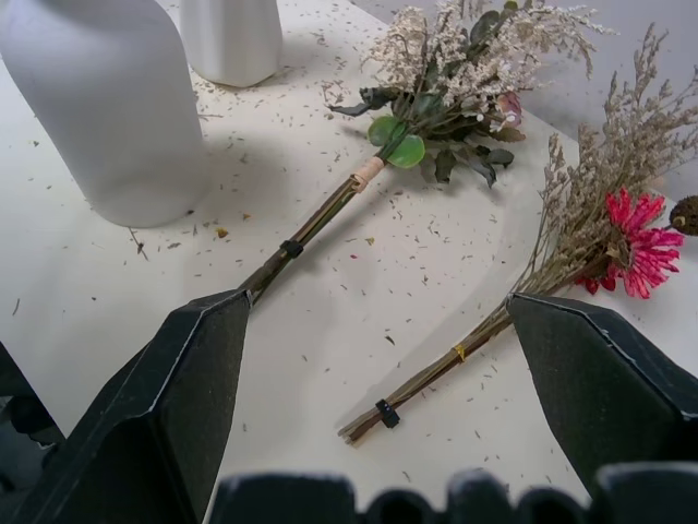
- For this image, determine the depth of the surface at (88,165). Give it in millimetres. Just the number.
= 234
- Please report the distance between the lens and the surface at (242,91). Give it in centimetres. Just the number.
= 35.8
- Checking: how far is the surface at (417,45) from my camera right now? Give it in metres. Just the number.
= 0.298
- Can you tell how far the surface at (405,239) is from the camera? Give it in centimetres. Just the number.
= 29.5
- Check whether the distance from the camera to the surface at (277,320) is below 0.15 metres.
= Nope.
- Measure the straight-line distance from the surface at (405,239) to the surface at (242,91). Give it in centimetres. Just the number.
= 19.0
